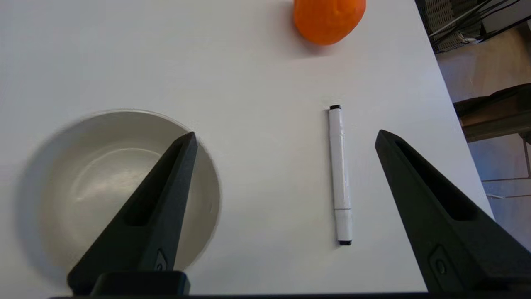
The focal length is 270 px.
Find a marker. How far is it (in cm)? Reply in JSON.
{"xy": [339, 174], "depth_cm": 30.0}
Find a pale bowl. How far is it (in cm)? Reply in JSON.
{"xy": [82, 186], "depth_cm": 19.0}
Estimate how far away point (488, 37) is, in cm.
190.7
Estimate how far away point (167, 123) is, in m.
0.178
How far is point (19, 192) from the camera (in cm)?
14.7
